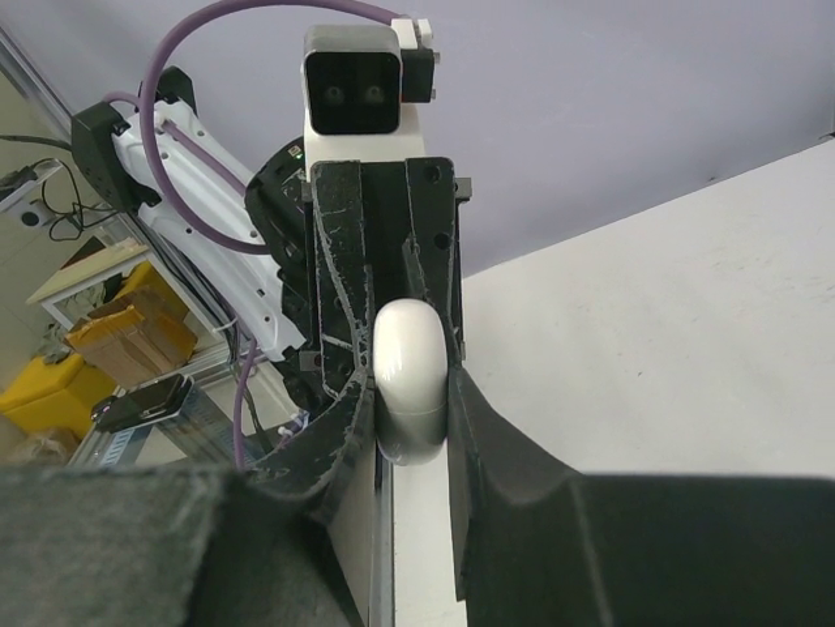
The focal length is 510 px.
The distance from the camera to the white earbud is 5 inches.
